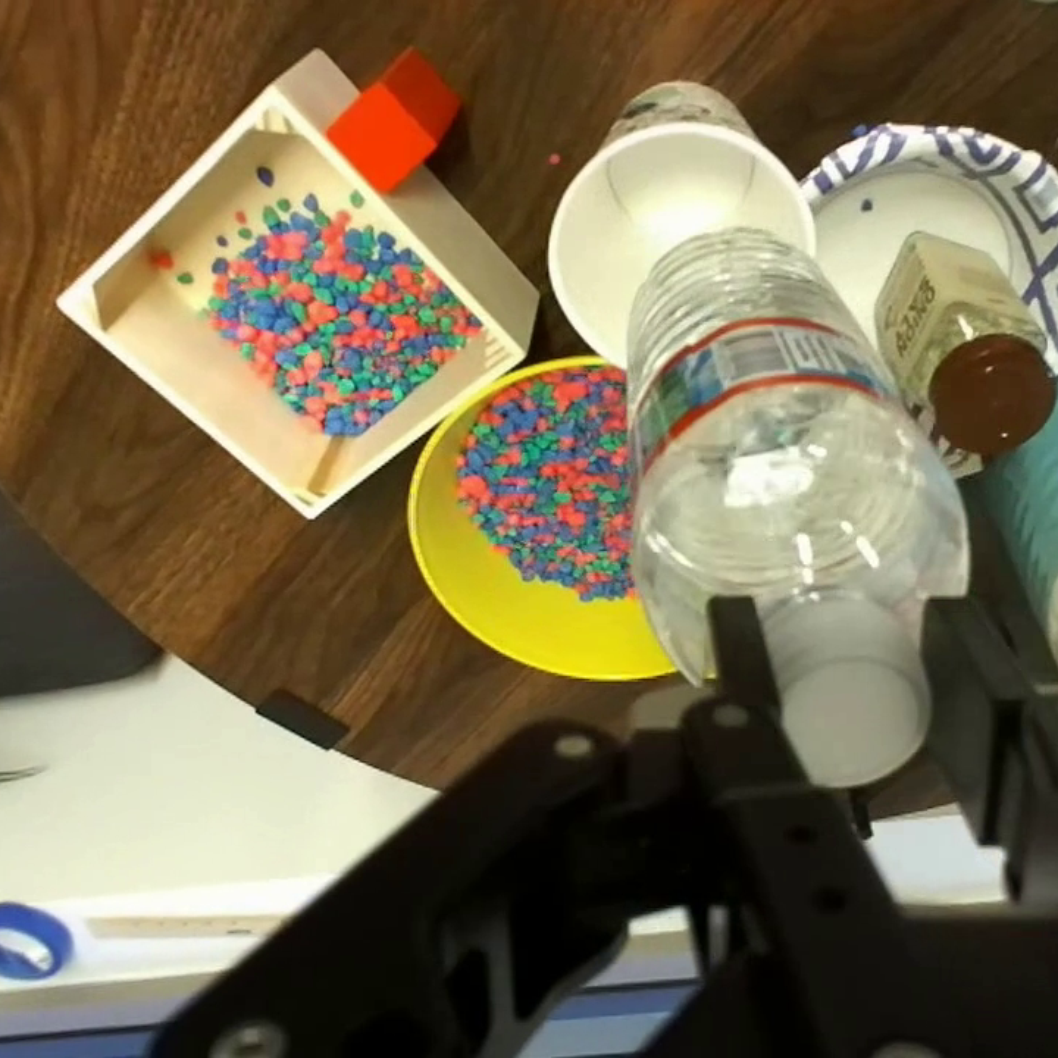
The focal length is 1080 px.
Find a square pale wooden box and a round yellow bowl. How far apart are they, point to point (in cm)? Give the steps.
Square pale wooden box: at (470, 272), depth: about 43.5 cm
Round yellow bowl: at (482, 601), depth: about 52.6 cm
Gap in the image plane: about 13.9 cm
Depth gap = 52.6 - 43.5 = 9.1 cm
Total distance = sqrt(gap in the image plane^2 + depth gap^2) = sqrt(13.9^2 + 9.1^2) = 16.6 cm
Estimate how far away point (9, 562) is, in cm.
115.9
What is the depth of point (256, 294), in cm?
47.7
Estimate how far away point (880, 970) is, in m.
0.08
